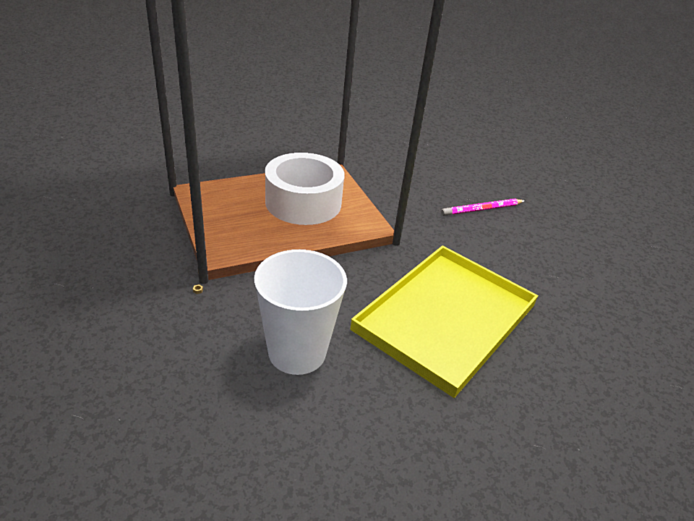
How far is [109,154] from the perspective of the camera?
0.85 m

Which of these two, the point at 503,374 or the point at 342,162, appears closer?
the point at 503,374

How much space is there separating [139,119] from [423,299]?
59.8cm

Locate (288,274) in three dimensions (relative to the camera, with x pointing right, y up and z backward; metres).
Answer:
(-0.058, -0.014, -0.558)

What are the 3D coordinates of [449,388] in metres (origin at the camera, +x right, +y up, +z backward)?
(0.100, -0.125, -0.551)

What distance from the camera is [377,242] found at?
28.59 inches

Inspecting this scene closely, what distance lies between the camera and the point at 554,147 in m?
1.01

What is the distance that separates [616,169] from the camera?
0.96 m

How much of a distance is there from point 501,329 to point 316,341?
22.5 cm

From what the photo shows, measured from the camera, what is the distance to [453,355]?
592 mm

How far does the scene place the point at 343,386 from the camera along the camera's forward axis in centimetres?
55.2

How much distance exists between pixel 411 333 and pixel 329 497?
207 millimetres

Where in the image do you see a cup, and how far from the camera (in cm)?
(298, 287), 57.0 cm

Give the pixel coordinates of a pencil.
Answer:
[480,207]

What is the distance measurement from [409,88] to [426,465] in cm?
85.4

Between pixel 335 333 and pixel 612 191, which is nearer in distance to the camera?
pixel 335 333

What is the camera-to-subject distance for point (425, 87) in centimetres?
60.4

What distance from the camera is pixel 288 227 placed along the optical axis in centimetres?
72.4
